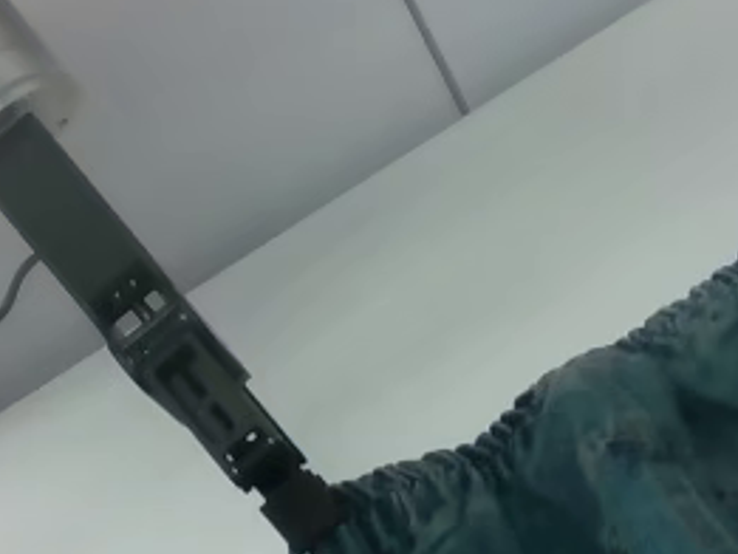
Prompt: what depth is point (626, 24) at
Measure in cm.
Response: 88.5 cm.

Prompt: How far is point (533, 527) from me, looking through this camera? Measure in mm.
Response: 500 mm.

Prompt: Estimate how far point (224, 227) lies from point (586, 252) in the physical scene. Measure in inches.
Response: 10.1 in.

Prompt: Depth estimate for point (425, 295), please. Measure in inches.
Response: 28.0 in.

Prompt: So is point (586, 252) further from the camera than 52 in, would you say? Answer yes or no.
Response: No.

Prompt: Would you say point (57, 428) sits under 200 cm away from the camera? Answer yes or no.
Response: Yes.

